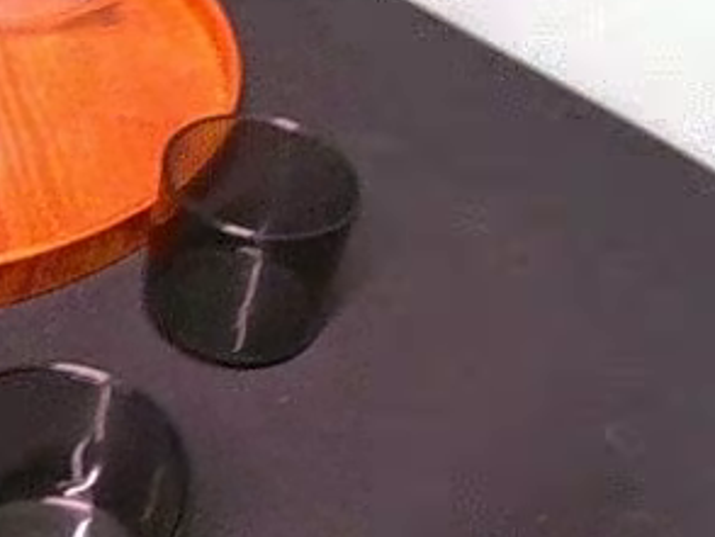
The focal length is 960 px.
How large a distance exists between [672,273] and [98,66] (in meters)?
0.26

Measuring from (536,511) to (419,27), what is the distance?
1.026 ft

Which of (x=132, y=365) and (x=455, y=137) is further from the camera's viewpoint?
(x=455, y=137)

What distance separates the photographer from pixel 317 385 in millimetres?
320

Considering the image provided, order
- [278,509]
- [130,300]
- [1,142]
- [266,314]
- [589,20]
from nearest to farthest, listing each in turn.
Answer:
[278,509] < [266,314] < [130,300] < [1,142] < [589,20]

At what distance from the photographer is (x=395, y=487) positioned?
0.974 ft

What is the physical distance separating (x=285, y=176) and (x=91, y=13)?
0.599ft

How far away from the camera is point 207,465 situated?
0.28 meters

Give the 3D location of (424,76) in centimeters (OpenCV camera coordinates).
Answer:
(3.2, -9.6, 50.0)

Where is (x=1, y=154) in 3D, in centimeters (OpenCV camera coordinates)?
(-14.0, -4.5, 36.4)

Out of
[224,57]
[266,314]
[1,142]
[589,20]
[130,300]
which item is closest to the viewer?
[266,314]

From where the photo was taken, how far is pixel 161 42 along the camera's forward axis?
1.495 ft

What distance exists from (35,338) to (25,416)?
7.7 centimetres

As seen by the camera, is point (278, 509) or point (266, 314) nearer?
point (278, 509)

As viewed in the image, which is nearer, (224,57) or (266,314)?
(266,314)

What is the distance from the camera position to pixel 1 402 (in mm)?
223

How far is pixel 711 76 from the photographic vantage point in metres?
0.50

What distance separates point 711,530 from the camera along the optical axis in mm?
319

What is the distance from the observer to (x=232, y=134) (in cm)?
32.6

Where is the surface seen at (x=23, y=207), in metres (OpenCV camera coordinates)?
(-0.124, -0.023, 0.344)

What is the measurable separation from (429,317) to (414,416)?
5.1 cm

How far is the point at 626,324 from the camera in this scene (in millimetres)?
389

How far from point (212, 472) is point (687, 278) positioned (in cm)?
23.4
